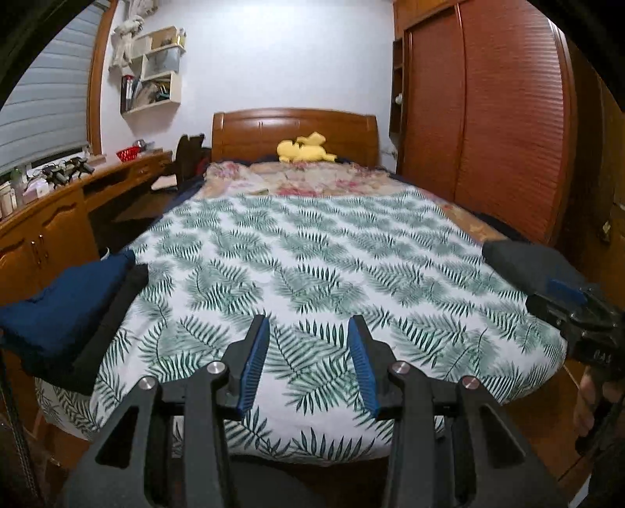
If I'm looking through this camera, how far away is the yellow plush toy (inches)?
69.0 in
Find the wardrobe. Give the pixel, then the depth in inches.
(488, 117), 30.5 in
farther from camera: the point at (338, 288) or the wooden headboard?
The wooden headboard
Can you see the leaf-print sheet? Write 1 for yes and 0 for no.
1
